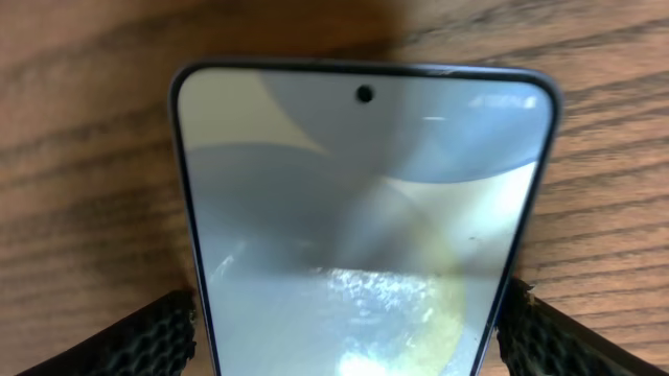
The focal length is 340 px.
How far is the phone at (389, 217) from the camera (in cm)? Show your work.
Real span ≈ 8.0 cm
Edge pixels: (188, 217), (527, 217)
Span in the image = 527 - 188 = 339 px
Depth = focal length × real span / span in the image = 340 × 8.0 / 339 = 8.0 cm
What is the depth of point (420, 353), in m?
0.097
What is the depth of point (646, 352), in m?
0.104
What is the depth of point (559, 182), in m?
0.081
